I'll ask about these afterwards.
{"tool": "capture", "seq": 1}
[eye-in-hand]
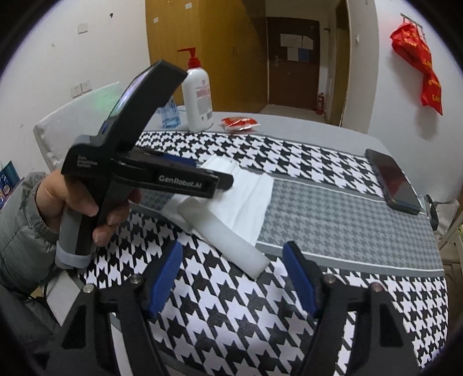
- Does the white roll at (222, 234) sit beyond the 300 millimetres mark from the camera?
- No
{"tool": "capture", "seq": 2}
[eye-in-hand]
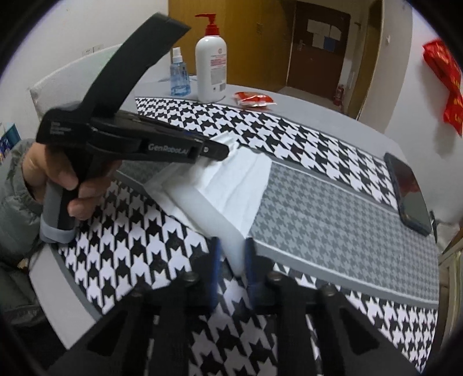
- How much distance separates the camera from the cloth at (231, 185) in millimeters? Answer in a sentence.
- Relative to the camera, the cloth at (231, 185) sits at a depth of 168 millimetres.
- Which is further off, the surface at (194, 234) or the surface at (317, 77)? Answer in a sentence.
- In terms of distance to the camera, between the surface at (194, 234) and the surface at (317, 77) the larger belongs to the surface at (317, 77).
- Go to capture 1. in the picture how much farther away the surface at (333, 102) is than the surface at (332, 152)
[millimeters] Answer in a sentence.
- The surface at (333, 102) is more remote from the camera than the surface at (332, 152) by 1748 millimetres.
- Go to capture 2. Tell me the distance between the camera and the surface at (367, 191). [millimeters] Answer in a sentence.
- The image puts the surface at (367, 191) at a depth of 181 millimetres.
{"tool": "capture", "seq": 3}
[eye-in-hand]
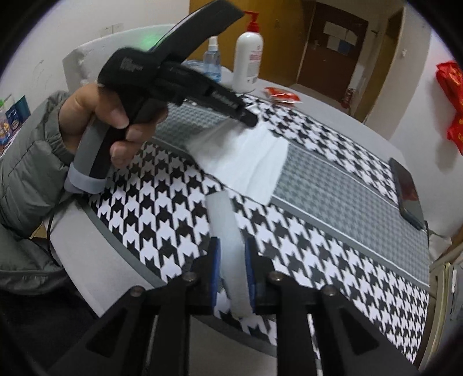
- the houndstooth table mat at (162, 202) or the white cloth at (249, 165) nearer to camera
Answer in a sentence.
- In the comparison between the houndstooth table mat at (162, 202) and the white cloth at (249, 165), the closer to the camera is the houndstooth table mat.
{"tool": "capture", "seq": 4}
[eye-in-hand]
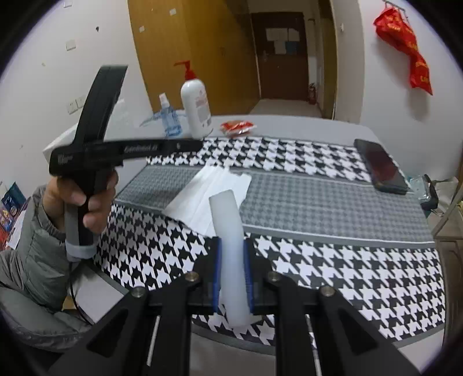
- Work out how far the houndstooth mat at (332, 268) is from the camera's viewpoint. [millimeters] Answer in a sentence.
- The houndstooth mat at (332, 268) has a depth from the camera of 153 millimetres.
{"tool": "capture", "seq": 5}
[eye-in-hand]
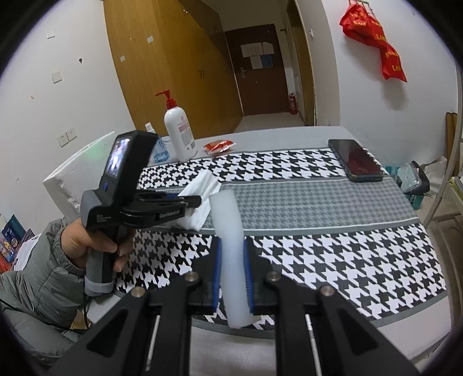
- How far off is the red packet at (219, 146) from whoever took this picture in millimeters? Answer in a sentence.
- The red packet at (219, 146) sits 432 millimetres from the camera.
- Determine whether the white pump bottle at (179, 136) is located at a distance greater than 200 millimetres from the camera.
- Yes
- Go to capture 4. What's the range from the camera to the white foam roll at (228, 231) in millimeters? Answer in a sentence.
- The camera is separated from the white foam roll at (228, 231) by 124 millimetres.
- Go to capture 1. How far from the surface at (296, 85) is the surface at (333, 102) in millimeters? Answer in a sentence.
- The 3D distance between the surface at (333, 102) and the surface at (296, 85) comes to 1276 millimetres.
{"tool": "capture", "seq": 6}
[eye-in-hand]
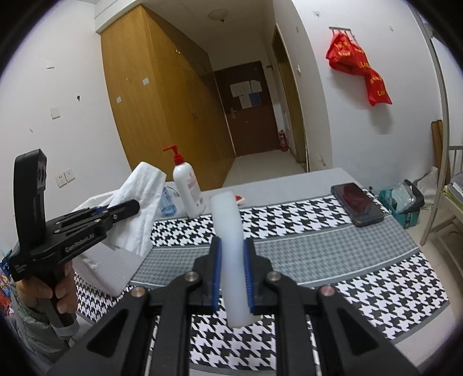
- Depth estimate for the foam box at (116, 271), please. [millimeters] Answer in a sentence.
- Measured from the camera, the foam box at (116, 271) is 272 millimetres away.
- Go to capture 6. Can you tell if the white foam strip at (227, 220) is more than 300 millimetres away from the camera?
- No
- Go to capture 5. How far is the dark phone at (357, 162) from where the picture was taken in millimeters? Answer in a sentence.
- The estimated depth of the dark phone at (357, 162) from the camera is 277 millimetres.
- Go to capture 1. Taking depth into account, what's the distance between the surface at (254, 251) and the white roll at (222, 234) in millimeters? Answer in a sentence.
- Going straight from the surface at (254, 251) to the white roll at (222, 234) covers 33 millimetres.
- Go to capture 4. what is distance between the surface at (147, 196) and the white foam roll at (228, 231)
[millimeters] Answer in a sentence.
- Going straight from the surface at (147, 196) to the white foam roll at (228, 231) covers 219 millimetres.
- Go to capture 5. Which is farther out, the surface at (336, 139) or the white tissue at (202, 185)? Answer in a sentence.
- Given the surface at (336, 139) and the white tissue at (202, 185), the farther one from the lens is the surface at (336, 139).
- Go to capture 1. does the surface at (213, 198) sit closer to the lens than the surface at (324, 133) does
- Yes
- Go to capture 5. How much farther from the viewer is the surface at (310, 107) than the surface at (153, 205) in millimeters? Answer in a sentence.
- The depth of the surface at (310, 107) exceeds that of the surface at (153, 205) by 2107 millimetres.
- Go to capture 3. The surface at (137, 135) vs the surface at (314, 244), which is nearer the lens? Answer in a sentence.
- Of the surface at (137, 135) and the surface at (314, 244), nearest the camera position is the surface at (137, 135).
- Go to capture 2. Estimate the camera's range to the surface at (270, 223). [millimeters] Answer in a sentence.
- Along the camera's viewing axis, the surface at (270, 223) is 153 millimetres out.
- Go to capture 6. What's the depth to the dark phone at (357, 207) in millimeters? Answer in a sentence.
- Measured from the camera, the dark phone at (357, 207) is 310 millimetres away.
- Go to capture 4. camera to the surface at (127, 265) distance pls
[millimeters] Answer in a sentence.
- The image puts the surface at (127, 265) at a depth of 188 millimetres.
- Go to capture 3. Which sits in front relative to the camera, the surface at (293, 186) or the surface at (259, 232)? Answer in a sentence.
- Comparing the surface at (293, 186) and the surface at (259, 232), the smaller distance from the camera belongs to the surface at (259, 232).
